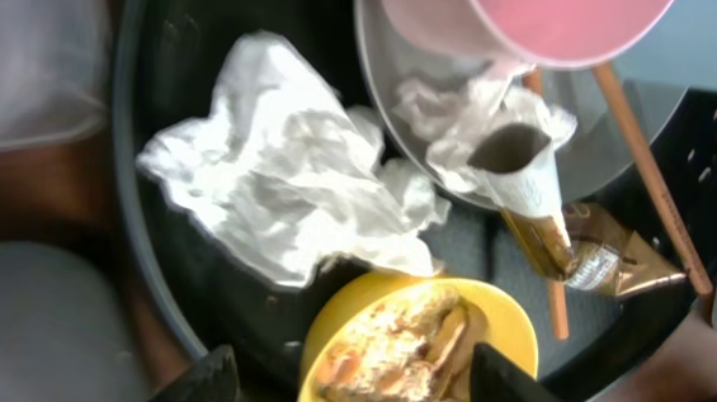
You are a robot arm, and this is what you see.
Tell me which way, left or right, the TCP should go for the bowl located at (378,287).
right
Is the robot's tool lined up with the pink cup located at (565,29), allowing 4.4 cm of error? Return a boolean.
false
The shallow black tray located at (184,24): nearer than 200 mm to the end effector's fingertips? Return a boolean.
true
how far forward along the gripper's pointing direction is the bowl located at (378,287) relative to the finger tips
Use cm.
8.2 cm
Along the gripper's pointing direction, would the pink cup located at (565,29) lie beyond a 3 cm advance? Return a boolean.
true
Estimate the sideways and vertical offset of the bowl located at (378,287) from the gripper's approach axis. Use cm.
right: 1.1 cm, then down: 3.6 cm
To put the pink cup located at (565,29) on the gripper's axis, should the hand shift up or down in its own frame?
up
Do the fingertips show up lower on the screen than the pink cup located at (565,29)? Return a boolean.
true
